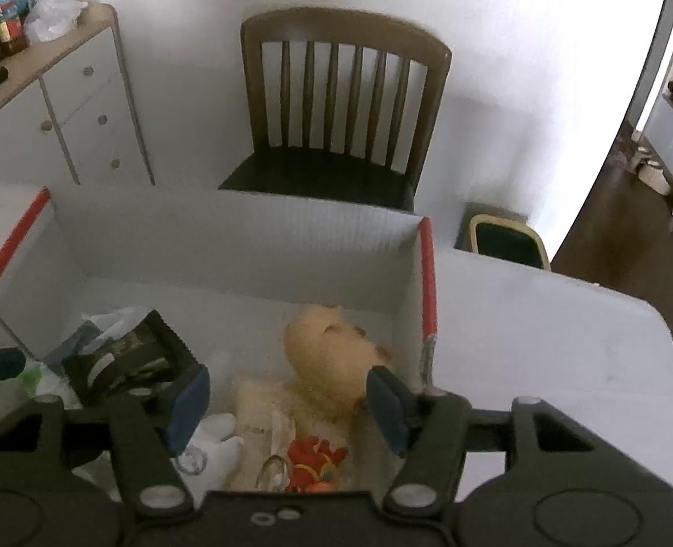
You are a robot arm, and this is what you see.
Operator: Looking at this photo, is pixel [567, 321] or pixel [67, 391] farther from where the picture was taken?
Robot: pixel [567, 321]
Operator: Report the depth value at pixel [562, 296]. Measure in centimeters. No need to be exact.
Robot: 37 centimetres
Operator: From the viewpoint of this shot, is pixel [72, 515] under 3 centimetres away?
Robot: no
Operator: I'd like the distance from the camera to pixel [160, 216]. Measure in centimeters. No need to be exact.
Robot: 28 centimetres
Operator: Checking: how far is pixel [21, 180] from my camera right now? Measure in centimeters. No need to be exact.
Robot: 63 centimetres
Operator: Checking: how far is pixel [30, 51] from my camera right now? Measure in centimeters. No need to be exact.
Robot: 68 centimetres
